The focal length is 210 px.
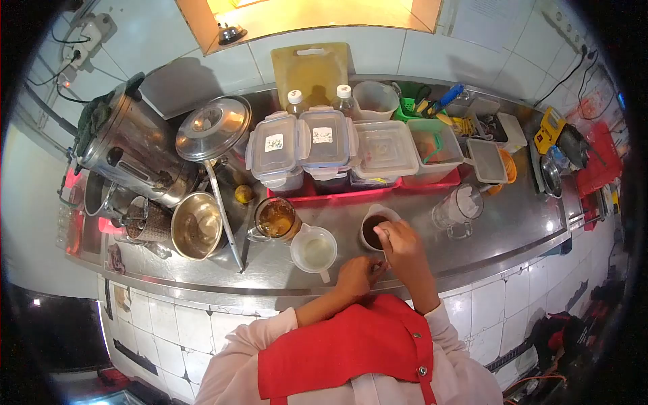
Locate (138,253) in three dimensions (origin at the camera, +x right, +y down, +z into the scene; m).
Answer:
(-0.711, 0.196, 0.564)

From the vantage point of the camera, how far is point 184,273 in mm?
532

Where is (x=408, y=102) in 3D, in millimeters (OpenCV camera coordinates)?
(252, -287, 501)

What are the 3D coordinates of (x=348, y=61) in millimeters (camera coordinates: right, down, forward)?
(74, -370, 448)

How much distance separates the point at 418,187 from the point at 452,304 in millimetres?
1286

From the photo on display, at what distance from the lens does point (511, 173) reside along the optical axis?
47.6 cm

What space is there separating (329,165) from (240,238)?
13.55 inches

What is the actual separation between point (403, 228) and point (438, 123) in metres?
0.350

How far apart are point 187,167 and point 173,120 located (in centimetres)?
20.2

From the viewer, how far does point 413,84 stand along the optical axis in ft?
1.586

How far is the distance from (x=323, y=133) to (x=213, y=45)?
0.416m

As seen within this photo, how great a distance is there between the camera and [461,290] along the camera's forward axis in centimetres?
118.5

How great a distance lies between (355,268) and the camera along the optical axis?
0.392 meters

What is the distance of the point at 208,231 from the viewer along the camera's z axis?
0.571m

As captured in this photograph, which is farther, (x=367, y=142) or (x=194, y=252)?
(x=194, y=252)

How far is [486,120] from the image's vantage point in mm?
539

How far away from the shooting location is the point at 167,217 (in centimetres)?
55.1

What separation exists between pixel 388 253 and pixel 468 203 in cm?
24.5

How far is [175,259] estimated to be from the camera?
1.809ft
